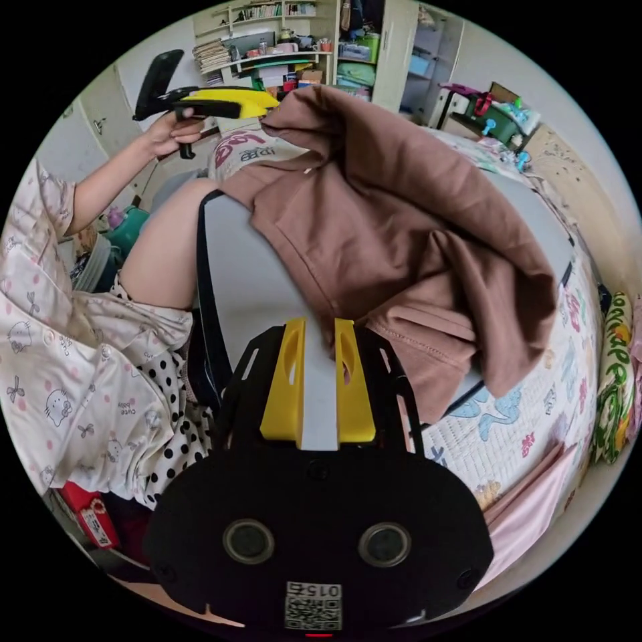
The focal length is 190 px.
How far away from the viewer does the point at (312,399) sit? Answer: 8.7 inches
Estimate the true distance between the point at (337,297) and the point at (312,399). Answer: 5.5 inches
Ranking the point at (210,217) and the point at (210,407) by distance from the camera, which comes out farther? Answer: The point at (210,407)
Find the depth of the point at (326,269). Answer: 10.7 inches
Length of the straight line joining the point at (326,269) and the point at (210,217)? Answer: 11.2 inches
Please compute the straight-line distance between the point at (210,407) and the point at (326,330). Answer: 16.5 inches
Compute the depth of the point at (477,368) in camera coordinates. Answer: 9.1 inches
